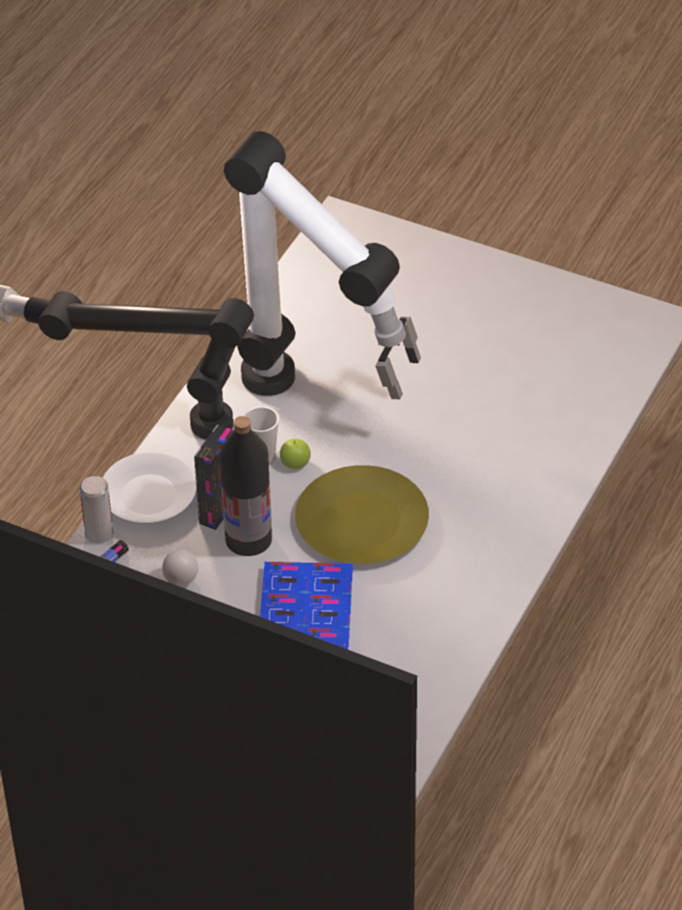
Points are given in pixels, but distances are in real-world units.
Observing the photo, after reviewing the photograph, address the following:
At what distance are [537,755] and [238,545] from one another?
1.122 meters

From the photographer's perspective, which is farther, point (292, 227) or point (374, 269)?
point (292, 227)

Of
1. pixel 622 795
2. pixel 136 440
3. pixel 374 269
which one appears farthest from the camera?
pixel 136 440

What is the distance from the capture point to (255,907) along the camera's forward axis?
4.902m

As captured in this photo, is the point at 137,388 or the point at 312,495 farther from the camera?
the point at 137,388

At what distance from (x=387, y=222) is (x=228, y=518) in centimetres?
96.8

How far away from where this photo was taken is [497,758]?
566.8 centimetres

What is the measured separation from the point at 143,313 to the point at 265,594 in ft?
1.915

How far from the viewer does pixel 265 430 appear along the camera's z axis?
495.8cm

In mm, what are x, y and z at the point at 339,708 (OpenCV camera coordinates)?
(-2, 418, 4341)

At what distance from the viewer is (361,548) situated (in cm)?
488.4

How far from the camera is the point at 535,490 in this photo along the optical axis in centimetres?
498.8

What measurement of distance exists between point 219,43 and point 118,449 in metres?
1.592

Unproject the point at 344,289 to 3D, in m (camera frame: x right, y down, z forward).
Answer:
(0.007, -0.303, 4.827)

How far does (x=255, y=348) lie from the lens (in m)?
5.093

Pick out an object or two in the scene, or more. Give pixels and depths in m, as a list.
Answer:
- plate (361, 514): 4.944 m
- battery (115, 551): 4.861 m

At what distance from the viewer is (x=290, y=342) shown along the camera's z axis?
16.872 feet

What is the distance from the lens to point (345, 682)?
428.2 cm
